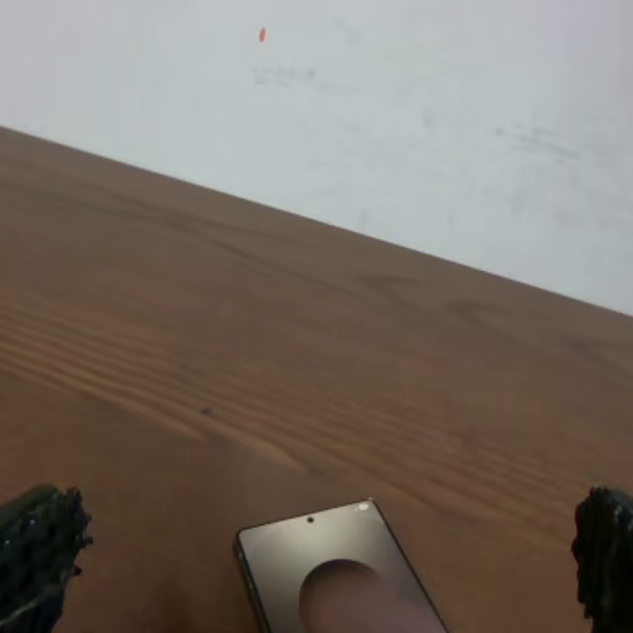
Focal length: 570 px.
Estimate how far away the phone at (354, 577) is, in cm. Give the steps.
Real size ≈ 7.8 cm
Endpoints: (253, 602), (411, 564)
Size in pixels = √((411 - 253)² + (602 - 564)²) = 163 px
Distance from the camera = focal length · real size / size in pixels = 570 · 7.8 / 163 = 27.3 cm
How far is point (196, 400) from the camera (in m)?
0.35
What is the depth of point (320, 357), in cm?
41.8
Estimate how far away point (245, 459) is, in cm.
32.0
